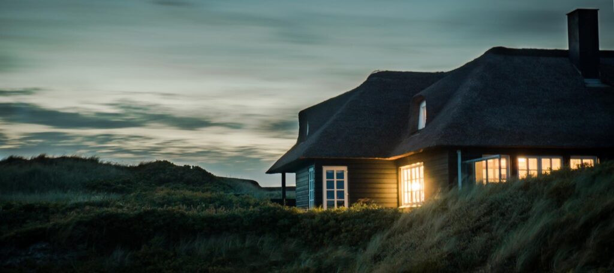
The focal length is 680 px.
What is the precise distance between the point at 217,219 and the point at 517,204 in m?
9.64

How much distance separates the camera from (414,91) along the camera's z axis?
3130 cm

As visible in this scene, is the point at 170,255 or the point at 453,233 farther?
the point at 170,255

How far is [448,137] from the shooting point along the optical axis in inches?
890

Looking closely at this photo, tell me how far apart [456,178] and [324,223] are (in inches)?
211

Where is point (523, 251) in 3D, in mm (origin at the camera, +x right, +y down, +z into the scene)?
(3832, 2036, 12031)

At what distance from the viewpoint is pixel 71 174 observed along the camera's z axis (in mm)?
42156

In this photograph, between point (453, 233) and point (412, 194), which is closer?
point (453, 233)

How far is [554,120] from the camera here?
23812 millimetres

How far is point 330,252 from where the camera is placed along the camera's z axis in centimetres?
1858

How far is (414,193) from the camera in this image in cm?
2698

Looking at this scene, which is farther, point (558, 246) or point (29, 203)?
point (29, 203)

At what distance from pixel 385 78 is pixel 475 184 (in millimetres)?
14553

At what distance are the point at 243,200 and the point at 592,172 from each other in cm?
1733

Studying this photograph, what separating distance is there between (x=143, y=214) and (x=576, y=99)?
1593 cm

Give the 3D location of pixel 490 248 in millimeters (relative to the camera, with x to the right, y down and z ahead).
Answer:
(3592, 2186, 13266)

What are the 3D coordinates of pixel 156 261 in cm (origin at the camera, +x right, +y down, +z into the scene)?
(-407, 339, 1841)

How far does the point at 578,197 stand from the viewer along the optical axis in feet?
44.1

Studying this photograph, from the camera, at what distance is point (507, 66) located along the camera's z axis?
26.6 m

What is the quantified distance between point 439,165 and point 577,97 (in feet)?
19.3

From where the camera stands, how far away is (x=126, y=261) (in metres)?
18.4

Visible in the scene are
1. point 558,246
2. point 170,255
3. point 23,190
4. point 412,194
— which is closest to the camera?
point 558,246

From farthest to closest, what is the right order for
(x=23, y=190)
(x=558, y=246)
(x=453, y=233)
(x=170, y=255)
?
(x=23, y=190)
(x=170, y=255)
(x=453, y=233)
(x=558, y=246)
